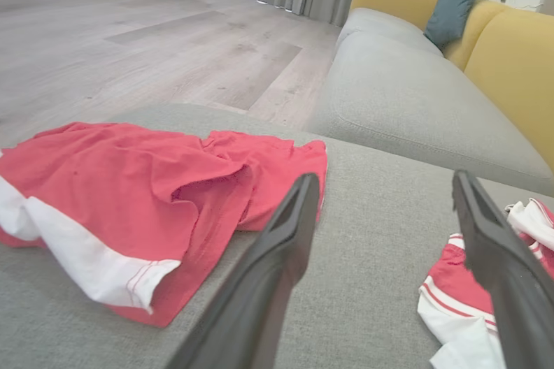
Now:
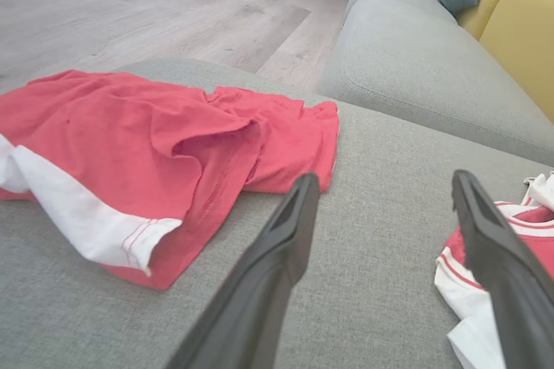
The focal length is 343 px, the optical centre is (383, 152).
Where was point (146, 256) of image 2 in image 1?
[148, 296]
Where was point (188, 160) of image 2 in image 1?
[186, 204]
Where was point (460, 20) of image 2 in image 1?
[445, 53]
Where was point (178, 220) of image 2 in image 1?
[176, 261]
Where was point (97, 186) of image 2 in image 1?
[102, 232]
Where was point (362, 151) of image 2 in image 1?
[349, 186]
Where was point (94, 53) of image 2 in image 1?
[89, 96]
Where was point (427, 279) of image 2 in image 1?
[411, 308]
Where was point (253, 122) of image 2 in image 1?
[245, 166]
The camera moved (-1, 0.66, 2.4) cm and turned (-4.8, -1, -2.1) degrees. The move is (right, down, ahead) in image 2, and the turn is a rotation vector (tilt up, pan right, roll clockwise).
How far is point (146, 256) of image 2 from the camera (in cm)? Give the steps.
Same point in image 1: (148, 296)
Lens distortion: too large to triangulate
Depth by eye ~ 17.1 cm
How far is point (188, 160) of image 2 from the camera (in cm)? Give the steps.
Same point in image 1: (186, 204)
Lens distortion: small
With the camera's turn undone = (186, 204) rotated by (4.8, 1, 2.1) degrees = (194, 168)
Disparity in y = 168 - 160 = 8 px, too small to triangulate
Depth by eye ~ 21.7 cm
